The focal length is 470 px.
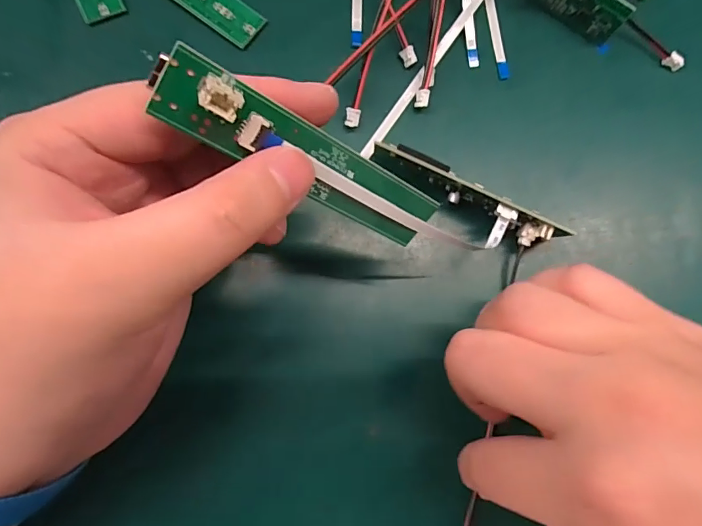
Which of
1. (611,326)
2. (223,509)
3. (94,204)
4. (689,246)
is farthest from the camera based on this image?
(689,246)

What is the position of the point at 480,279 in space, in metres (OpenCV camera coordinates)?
(0.054, 0.007, 0.192)

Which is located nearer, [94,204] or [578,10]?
[94,204]

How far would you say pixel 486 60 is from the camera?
209 mm

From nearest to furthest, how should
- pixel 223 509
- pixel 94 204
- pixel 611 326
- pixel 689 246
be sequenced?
pixel 94 204
pixel 611 326
pixel 223 509
pixel 689 246

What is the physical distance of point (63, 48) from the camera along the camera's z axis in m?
0.196

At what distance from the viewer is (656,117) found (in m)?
0.210

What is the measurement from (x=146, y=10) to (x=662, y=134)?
23.3 cm

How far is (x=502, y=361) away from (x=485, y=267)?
2.69 inches

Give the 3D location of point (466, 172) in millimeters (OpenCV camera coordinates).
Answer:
(49, -39, 199)

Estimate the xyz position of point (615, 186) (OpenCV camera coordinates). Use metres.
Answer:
(0.116, -0.034, 0.205)

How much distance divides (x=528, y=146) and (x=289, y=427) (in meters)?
0.158

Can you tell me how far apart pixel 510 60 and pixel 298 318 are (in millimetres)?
148

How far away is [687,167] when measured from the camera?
206 mm

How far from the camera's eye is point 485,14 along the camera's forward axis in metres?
0.213

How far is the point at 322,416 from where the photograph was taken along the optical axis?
0.627ft

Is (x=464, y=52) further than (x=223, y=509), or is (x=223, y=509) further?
(x=464, y=52)

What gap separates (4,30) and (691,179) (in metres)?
0.302

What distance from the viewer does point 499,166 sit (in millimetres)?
203

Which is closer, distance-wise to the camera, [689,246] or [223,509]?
[223,509]

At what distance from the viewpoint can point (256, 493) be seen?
0.603 feet

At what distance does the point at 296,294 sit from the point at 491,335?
0.281 feet

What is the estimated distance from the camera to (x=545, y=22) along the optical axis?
0.214 meters
